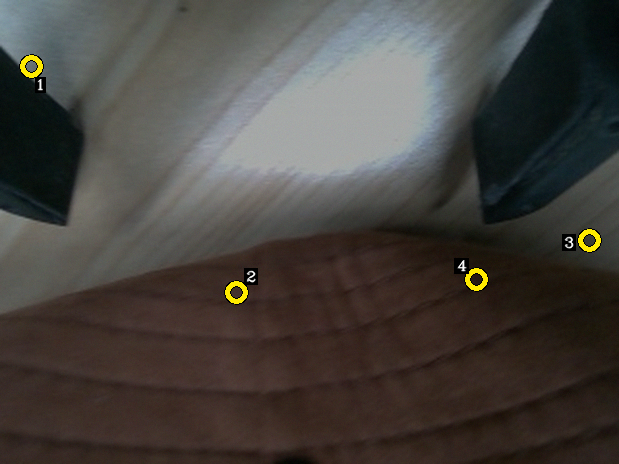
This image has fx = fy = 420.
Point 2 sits 9 cm from the camera.
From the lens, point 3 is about 13 cm away.
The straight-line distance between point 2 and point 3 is 11 cm.
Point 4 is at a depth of 8 cm.
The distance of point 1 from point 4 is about 12 cm.
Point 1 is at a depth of 11 cm.
